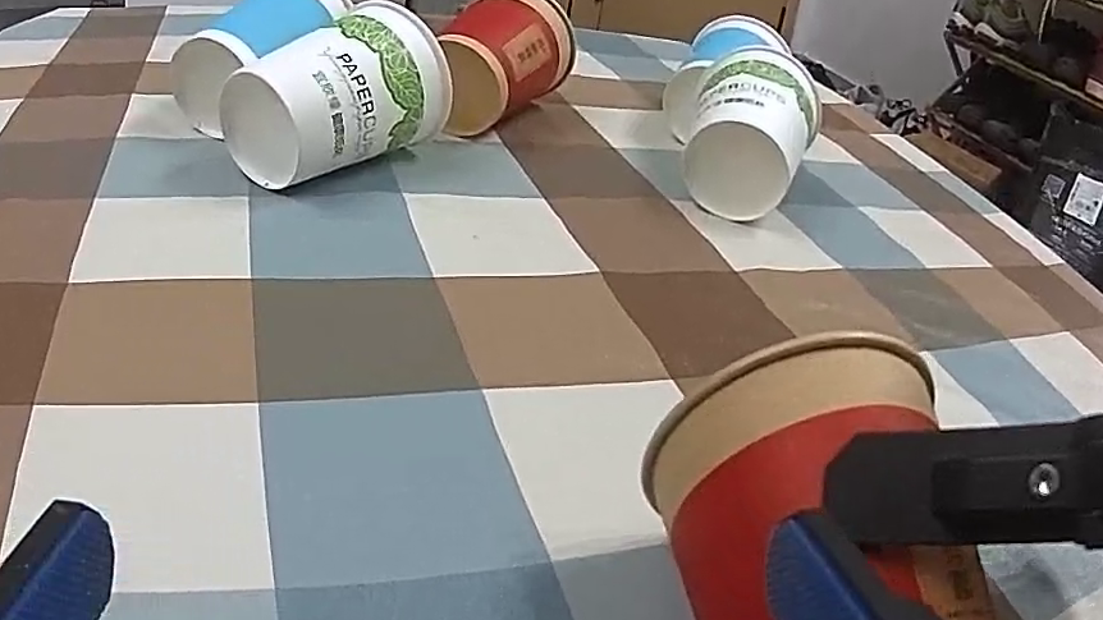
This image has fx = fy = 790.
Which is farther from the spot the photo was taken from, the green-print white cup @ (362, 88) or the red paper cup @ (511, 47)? the red paper cup
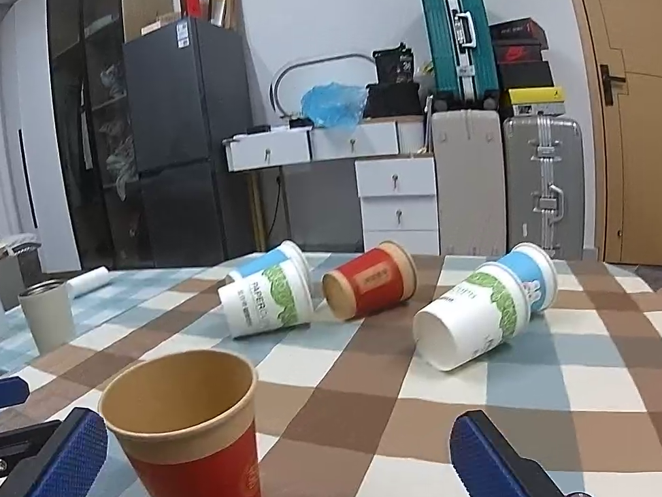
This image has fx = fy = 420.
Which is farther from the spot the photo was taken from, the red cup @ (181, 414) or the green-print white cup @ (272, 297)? the green-print white cup
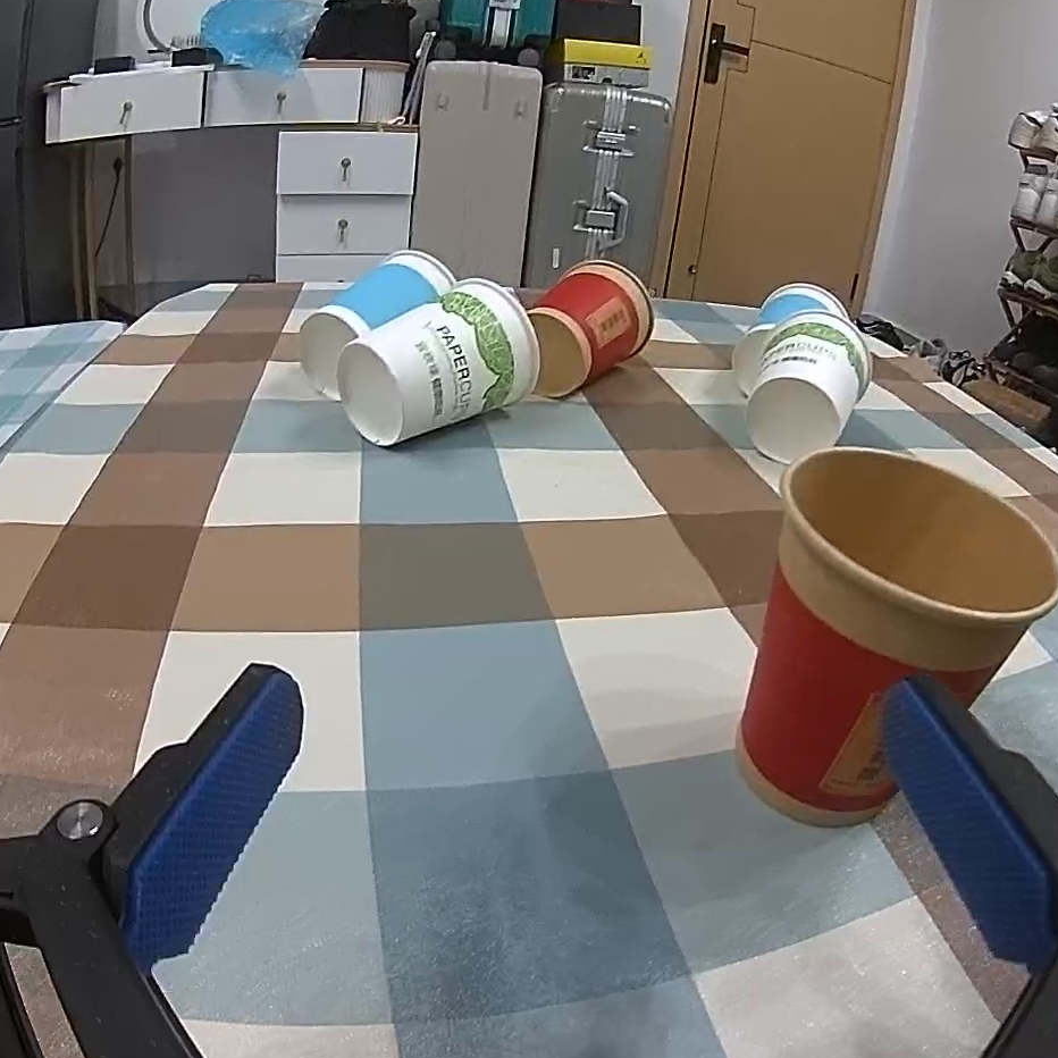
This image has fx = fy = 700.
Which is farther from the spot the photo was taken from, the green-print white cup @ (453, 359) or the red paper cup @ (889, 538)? the green-print white cup
